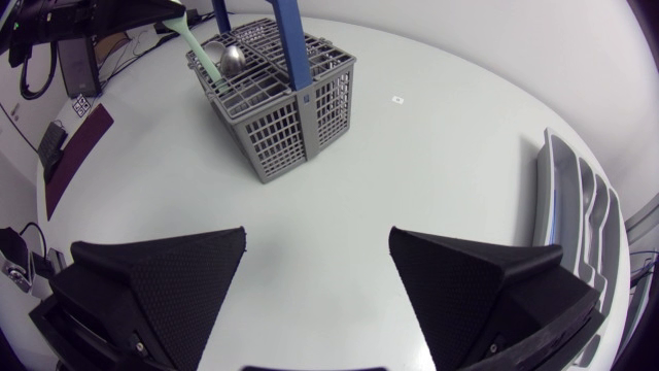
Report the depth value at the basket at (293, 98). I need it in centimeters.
20.6
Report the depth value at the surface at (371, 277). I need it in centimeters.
22.3
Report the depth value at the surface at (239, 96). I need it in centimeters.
20.5
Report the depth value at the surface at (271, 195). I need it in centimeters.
28.1
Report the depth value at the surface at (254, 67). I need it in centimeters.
22.9
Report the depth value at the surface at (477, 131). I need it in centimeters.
31.9
